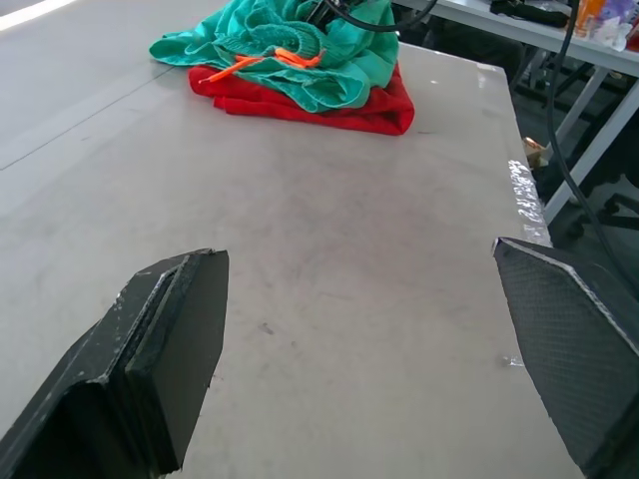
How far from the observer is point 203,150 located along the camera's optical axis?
0.32 m

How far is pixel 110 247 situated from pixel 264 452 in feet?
0.47

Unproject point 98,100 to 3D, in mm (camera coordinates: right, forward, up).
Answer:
(-202, 355, 125)

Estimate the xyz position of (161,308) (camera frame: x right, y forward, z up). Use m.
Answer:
(-0.026, 0.065, -0.012)

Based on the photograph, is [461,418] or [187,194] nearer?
[461,418]

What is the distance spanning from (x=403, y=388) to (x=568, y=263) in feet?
0.44

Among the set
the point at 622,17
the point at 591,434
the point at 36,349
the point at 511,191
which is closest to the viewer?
the point at 591,434

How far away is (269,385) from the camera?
0.18 meters

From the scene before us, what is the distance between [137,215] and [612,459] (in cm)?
25.2

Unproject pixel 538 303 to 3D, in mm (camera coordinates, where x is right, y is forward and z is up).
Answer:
(43, 77, -13)

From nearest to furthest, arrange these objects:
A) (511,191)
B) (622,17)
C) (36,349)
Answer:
(36,349) < (511,191) < (622,17)

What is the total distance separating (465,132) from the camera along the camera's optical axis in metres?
0.42

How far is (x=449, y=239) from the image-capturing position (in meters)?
0.28

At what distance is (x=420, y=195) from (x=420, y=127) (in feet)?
0.43

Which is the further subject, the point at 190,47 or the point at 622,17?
the point at 622,17

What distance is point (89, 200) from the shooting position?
0.827ft

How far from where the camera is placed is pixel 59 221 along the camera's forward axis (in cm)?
23.4

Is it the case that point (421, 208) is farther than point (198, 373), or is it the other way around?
point (421, 208)

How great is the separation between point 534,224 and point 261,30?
12.04 inches

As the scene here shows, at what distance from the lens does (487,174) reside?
1.177 ft

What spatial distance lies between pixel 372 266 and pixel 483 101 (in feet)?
1.19

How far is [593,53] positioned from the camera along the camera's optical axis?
1024mm

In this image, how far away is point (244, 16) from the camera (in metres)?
0.40
